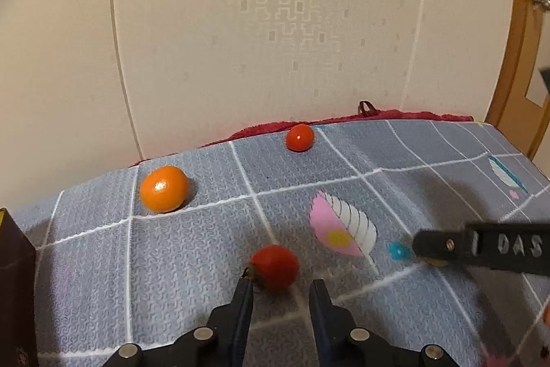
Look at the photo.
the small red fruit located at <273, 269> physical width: 27 mm
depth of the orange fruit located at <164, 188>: 173 mm
